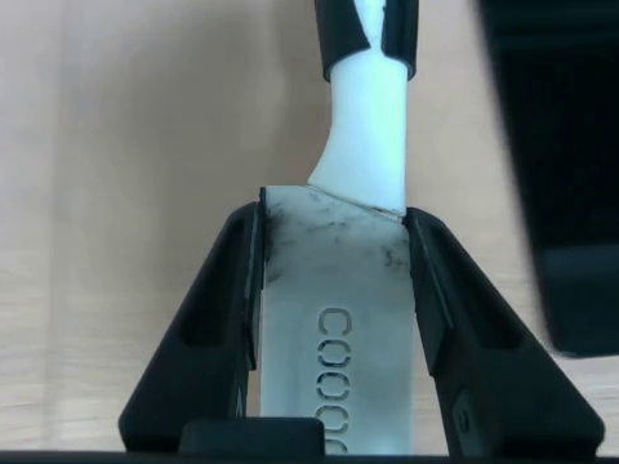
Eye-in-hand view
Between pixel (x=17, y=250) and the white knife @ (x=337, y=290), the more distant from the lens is pixel (x=17, y=250).
